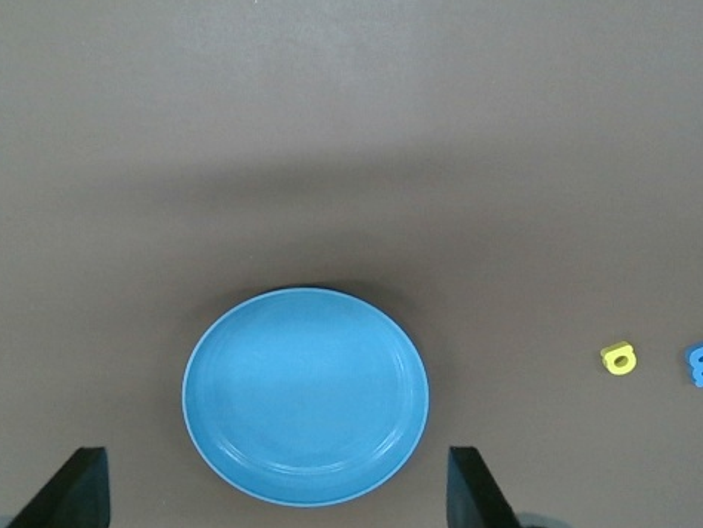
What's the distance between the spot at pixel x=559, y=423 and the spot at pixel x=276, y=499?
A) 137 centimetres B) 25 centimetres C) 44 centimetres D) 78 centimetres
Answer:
B) 25 centimetres
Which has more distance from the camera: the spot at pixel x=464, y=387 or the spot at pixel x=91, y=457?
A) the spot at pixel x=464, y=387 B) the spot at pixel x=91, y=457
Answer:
A) the spot at pixel x=464, y=387
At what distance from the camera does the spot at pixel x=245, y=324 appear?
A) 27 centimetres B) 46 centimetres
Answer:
B) 46 centimetres
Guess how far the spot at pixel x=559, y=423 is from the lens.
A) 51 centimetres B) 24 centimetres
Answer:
A) 51 centimetres
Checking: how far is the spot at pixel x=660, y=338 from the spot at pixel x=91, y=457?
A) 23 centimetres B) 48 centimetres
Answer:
B) 48 centimetres
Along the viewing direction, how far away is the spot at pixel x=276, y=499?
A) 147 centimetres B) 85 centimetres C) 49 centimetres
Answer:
C) 49 centimetres
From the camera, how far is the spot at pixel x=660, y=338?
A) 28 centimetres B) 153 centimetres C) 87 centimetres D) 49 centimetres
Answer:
D) 49 centimetres
